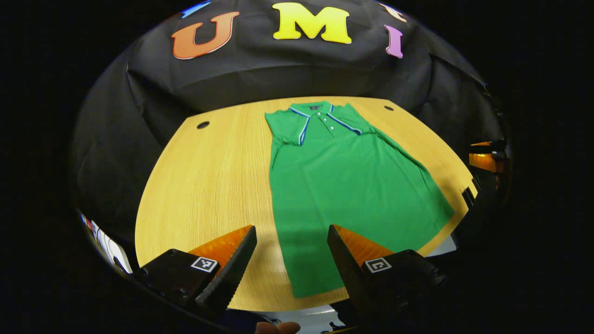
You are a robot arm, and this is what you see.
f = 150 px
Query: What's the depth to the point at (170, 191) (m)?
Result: Around 0.248 m.
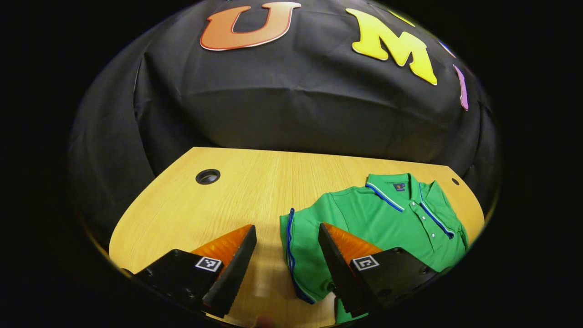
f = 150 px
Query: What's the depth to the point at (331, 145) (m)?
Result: Around 0.386 m.
